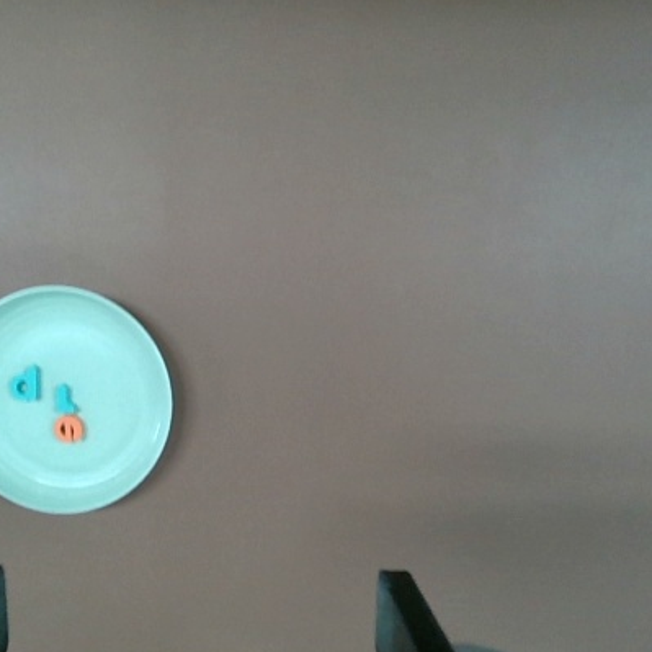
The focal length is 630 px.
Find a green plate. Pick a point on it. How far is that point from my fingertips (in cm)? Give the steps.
Where the fingertips would meet: pixel (197, 584), depth ≈ 16.4 cm
Green plate: pixel (89, 347), depth ≈ 56.0 cm
Ahead = object depth - fingertip depth = 56.0 - 16.4 = 39.6 cm
Right of the fingertips ≈ -12.2 cm
Down from the fingertips ≈ -6.6 cm
Distance = √(ahead² + right² + down²) = √(39.6² + (-12.2)² + (-6.6)²) = 42.0 cm
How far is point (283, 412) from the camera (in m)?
0.564
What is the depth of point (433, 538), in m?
0.569
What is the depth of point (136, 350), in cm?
55.4
